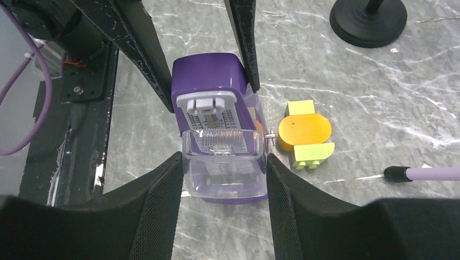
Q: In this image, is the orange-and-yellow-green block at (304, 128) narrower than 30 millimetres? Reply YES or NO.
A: NO
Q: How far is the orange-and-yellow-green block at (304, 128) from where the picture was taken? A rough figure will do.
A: 11 inches
